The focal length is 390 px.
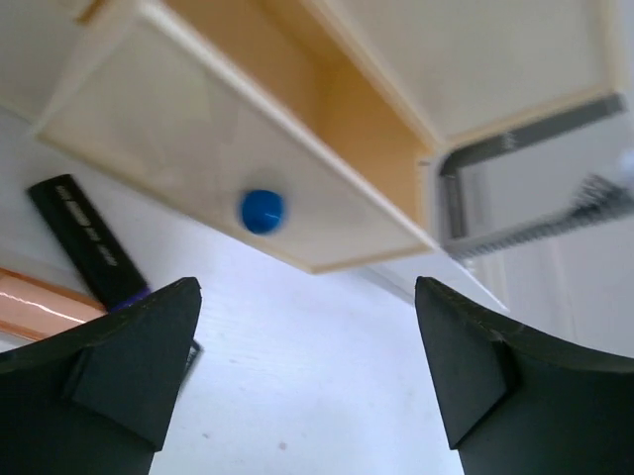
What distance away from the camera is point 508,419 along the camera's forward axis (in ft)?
0.244

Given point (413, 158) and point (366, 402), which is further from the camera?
point (366, 402)

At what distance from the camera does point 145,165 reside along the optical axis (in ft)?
0.445

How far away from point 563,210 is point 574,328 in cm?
45.1

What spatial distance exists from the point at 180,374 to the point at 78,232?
4.46 inches

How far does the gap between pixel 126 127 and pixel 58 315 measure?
0.113 meters

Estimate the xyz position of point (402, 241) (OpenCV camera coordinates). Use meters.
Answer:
(0.038, -0.001, 0.179)

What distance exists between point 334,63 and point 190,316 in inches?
8.75

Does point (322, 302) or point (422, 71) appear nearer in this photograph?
point (422, 71)

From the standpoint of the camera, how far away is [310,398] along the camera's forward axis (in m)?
0.319

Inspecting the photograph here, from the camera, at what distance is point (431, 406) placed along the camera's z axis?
49.0 cm

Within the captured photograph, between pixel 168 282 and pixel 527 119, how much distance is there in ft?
0.717

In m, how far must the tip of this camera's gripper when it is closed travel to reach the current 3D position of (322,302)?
0.216

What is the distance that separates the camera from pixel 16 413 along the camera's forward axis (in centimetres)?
6.1

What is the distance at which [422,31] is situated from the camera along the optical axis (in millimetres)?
144

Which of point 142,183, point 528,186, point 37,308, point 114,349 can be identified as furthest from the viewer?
point 528,186

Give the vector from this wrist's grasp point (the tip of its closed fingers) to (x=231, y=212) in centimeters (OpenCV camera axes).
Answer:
(-3.1, -2.9, 1.3)

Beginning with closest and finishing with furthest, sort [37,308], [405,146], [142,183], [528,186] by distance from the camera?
[142,183]
[37,308]
[405,146]
[528,186]

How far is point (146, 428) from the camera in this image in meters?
0.104

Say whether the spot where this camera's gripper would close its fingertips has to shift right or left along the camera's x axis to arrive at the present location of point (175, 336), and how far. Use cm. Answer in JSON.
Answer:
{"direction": "left", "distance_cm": 4.1}

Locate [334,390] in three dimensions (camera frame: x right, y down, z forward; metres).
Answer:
(0.013, 0.132, 0.346)

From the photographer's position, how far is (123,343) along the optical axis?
93 millimetres

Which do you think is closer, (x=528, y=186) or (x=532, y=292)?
(x=528, y=186)

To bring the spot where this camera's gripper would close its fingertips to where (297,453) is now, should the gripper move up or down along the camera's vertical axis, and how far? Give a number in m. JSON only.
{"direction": "down", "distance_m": 0.145}

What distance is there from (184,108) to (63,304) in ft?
0.428

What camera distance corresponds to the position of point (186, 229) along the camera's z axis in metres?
0.262

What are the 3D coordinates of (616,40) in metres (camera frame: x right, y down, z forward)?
(0.110, -0.076, 0.143)
